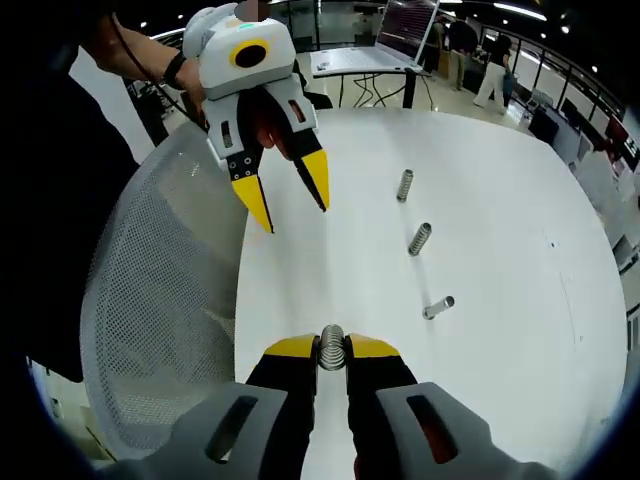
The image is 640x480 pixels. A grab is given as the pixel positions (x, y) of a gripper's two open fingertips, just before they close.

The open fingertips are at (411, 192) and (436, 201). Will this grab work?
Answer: No

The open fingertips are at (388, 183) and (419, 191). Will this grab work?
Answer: Yes

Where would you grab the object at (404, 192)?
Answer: [[394, 184], [414, 191]]

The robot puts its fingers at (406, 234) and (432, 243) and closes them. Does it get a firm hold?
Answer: Yes

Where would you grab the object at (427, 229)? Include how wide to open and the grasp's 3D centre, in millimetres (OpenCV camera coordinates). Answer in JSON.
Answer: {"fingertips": [[396, 235], [440, 247]], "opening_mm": 59, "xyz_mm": [111, -4, 242]}

